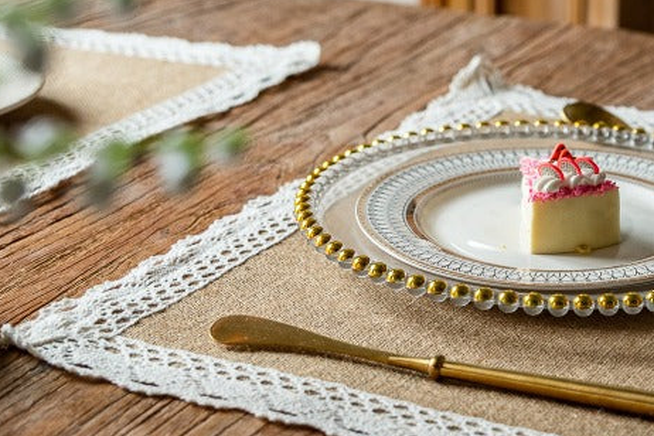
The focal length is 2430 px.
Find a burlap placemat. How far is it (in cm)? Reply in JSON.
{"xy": [486, 423], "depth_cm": 115.8}
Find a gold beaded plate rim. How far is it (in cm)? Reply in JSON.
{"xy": [562, 297], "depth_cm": 124.0}
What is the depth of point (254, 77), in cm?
164.1
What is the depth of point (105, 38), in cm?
172.2
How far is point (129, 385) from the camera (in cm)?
119.6
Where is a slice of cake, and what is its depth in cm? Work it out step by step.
Location: (568, 204)
Opposite edges: (537, 157), (596, 249)
Apparent size = √((596 − 537)² + (249 − 157)²) = 109 px
Physical size ≈ 5.8 cm
Distance = focal length × physical size / apparent size = 2430 × 5.8 / 109 = 129.3 cm
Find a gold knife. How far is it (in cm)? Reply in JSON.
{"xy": [439, 365], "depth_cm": 119.5}
